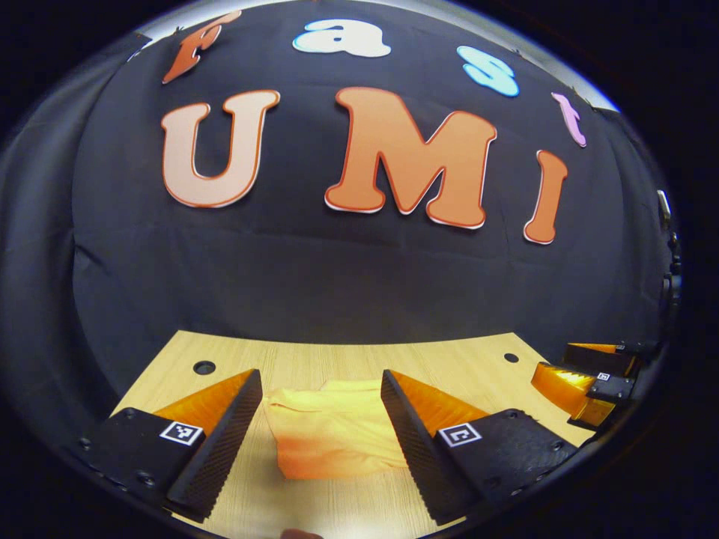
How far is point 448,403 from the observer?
0.101 meters

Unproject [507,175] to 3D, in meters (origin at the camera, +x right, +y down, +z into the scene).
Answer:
(0.398, -0.274, 0.494)

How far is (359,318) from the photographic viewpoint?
605mm

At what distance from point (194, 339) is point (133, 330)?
20.2 cm

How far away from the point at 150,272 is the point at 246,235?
0.300 metres

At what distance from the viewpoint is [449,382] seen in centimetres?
50.2

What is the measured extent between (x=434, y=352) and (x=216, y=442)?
0.663 m

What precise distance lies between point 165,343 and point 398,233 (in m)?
0.740

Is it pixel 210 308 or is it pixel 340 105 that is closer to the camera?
pixel 340 105

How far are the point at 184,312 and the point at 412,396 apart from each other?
0.635 m

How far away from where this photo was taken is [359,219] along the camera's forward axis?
0.503m

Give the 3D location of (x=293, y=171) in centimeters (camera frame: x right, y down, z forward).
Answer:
(-12.7, -23.0, 43.9)

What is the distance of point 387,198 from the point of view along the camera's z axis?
489 millimetres

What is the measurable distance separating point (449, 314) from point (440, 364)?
0.544ft

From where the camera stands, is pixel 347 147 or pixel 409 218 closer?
pixel 347 147

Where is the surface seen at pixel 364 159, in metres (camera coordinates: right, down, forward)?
(0.017, -0.254, 0.445)

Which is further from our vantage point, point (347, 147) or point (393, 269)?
point (393, 269)

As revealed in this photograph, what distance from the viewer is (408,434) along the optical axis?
0.282 ft

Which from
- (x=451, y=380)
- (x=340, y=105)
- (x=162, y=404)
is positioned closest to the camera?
(x=162, y=404)

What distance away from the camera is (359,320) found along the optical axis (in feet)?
1.990

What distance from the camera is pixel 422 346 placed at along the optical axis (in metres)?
0.653

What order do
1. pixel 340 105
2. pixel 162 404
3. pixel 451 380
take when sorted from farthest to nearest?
pixel 451 380 → pixel 340 105 → pixel 162 404

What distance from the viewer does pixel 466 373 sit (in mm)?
525
